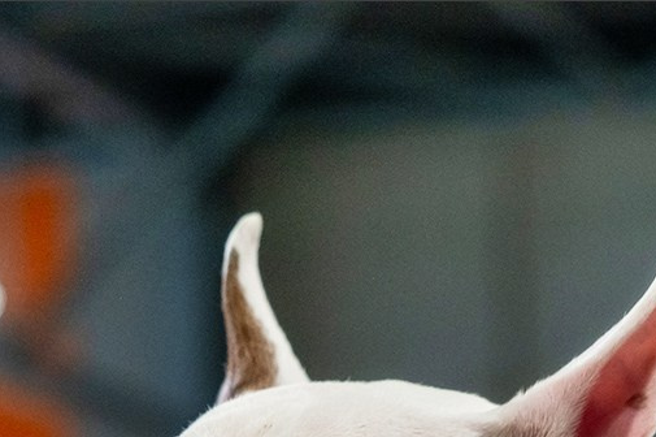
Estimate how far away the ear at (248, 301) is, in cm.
151.5
